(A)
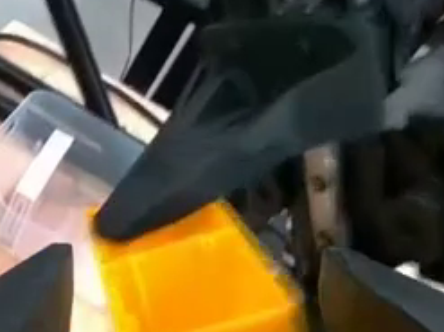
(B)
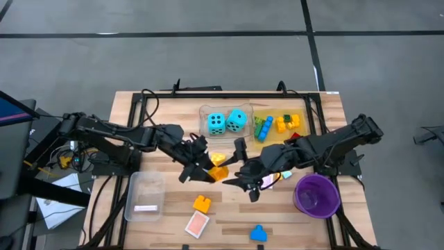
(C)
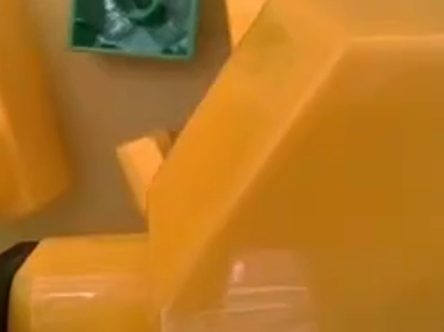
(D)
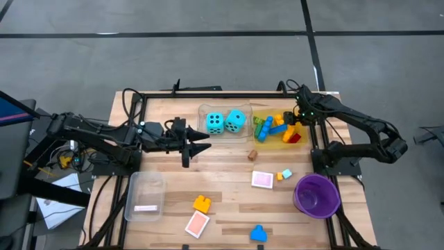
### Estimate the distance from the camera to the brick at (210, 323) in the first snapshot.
roughly 10.1 cm

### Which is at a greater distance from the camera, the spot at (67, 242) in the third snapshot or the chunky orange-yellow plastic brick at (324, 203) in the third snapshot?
the spot at (67, 242) in the third snapshot

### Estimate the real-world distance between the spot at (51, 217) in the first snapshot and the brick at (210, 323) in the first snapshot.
roughly 43.9 cm

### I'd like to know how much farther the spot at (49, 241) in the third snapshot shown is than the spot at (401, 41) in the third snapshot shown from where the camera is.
roughly 2.9 cm

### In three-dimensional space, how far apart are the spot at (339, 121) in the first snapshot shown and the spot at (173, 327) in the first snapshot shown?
roughly 7.4 cm

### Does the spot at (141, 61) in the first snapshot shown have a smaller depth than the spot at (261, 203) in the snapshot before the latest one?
no

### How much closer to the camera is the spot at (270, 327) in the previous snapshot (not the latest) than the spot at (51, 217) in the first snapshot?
44.1 cm

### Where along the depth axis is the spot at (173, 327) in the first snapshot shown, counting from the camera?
roughly 10.2 cm

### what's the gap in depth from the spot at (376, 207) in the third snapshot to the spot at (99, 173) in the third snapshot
roughly 10.8 cm

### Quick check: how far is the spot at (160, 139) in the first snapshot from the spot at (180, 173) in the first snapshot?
roughly 1.9 cm

